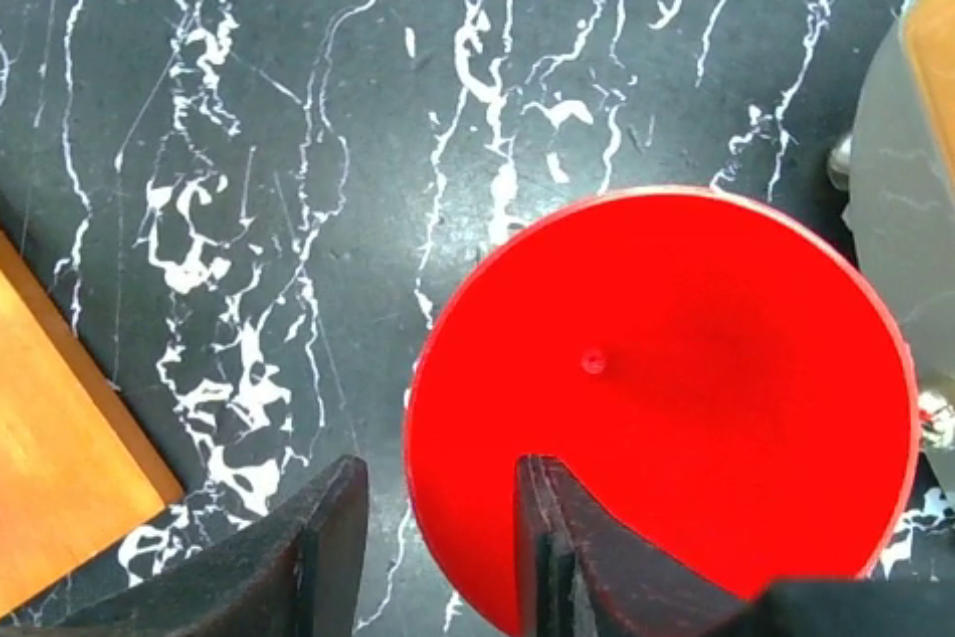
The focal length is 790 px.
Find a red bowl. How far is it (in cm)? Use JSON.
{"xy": [674, 342], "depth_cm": 15.7}
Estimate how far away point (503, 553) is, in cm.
16.1
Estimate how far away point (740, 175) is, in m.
0.28
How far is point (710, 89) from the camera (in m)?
0.28
